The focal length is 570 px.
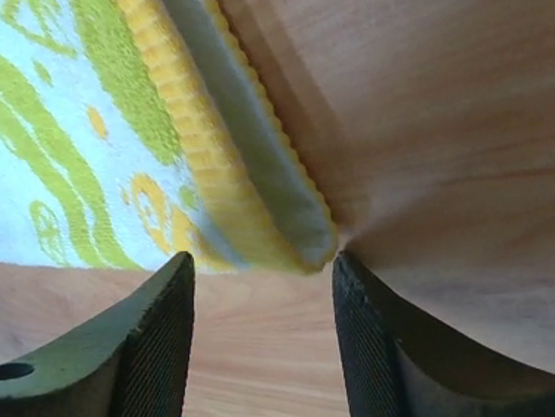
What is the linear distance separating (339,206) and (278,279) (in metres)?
0.046

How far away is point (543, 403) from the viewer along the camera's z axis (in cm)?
4.3

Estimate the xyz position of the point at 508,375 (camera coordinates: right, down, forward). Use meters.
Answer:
(0.029, 0.021, 0.073)

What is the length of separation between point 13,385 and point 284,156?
3.01 inches

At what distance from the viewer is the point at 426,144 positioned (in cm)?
11.0

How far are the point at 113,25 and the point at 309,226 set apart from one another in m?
0.065

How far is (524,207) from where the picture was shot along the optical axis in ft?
0.346

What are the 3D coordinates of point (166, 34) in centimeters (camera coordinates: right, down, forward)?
(-2.3, -3.6, 11.8)

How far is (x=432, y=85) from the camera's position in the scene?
102 millimetres

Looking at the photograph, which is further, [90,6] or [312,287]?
[312,287]

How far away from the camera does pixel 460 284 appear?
5.03 inches

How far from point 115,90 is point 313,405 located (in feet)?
0.441

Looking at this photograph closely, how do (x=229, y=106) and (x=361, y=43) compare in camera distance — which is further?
(x=229, y=106)

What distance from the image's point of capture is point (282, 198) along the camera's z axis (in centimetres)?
13.2

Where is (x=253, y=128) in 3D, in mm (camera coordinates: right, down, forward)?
(-5, -18, 127)

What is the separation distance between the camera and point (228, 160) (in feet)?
0.419

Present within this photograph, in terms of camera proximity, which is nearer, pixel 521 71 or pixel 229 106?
pixel 521 71

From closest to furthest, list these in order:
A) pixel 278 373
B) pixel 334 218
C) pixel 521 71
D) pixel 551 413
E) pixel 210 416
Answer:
1. pixel 551 413
2. pixel 521 71
3. pixel 334 218
4. pixel 278 373
5. pixel 210 416

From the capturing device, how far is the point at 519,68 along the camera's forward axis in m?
0.090

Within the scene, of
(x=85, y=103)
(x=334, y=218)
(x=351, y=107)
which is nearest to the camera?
(x=351, y=107)

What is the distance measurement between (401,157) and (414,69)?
0.020m

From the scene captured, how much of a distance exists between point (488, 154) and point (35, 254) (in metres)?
0.250

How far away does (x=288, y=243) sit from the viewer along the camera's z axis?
0.440 feet
